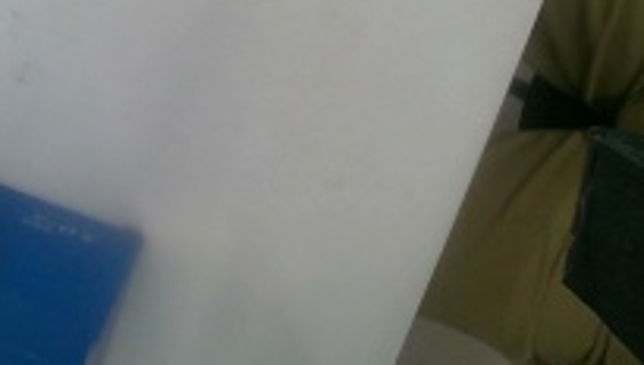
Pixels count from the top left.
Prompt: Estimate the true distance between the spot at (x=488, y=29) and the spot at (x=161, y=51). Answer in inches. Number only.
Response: 6

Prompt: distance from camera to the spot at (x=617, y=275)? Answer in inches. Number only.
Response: 4

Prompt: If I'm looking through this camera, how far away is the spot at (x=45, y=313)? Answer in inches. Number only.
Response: 9

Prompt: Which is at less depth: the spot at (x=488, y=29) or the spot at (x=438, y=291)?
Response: spot at (x=488, y=29)

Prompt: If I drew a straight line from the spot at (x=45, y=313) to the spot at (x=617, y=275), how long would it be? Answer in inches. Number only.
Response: 7

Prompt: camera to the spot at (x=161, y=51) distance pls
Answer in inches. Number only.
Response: 12

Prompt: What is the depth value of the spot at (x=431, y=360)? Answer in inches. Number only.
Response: 41

